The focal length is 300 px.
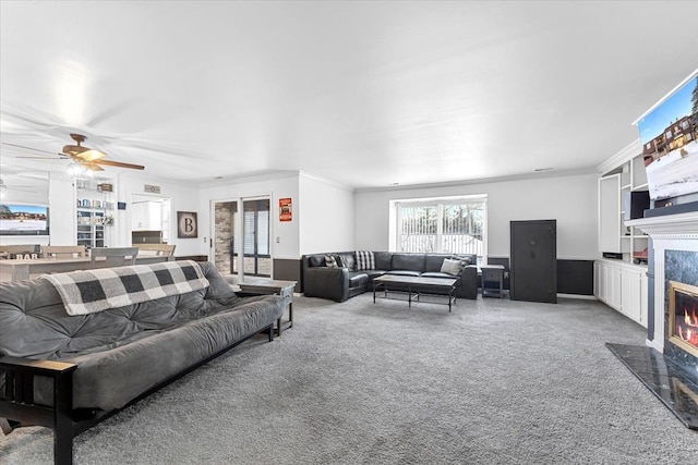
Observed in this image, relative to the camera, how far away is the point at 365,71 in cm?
226

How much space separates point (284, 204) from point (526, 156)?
14.1ft

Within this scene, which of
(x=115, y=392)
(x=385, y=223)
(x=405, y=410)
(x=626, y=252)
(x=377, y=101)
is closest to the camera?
(x=115, y=392)

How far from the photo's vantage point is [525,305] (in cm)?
510

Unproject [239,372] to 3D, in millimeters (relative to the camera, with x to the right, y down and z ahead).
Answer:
(-930, 1193, 2549)

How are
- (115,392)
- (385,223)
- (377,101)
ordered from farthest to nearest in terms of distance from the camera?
1. (385,223)
2. (377,101)
3. (115,392)

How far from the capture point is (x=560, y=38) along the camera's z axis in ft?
6.14

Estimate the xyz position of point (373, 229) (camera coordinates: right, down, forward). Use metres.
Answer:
(0.63, -0.08, 7.70)

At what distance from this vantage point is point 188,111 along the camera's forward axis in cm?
302

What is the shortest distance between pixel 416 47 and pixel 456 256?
5.09 metres

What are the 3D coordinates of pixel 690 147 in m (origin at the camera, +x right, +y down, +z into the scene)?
(2.69, -0.67, 2.37)

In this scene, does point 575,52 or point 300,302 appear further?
point 300,302

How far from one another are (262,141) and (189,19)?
2317 mm

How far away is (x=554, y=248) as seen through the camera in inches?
207

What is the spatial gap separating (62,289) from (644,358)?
193 inches

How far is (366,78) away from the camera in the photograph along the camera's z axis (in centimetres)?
237

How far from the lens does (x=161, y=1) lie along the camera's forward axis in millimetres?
1575

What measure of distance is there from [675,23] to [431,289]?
3979 mm

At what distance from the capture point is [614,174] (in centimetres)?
482

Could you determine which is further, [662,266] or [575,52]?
[662,266]

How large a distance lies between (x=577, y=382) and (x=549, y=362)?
1.33ft

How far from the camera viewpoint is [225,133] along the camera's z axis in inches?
145
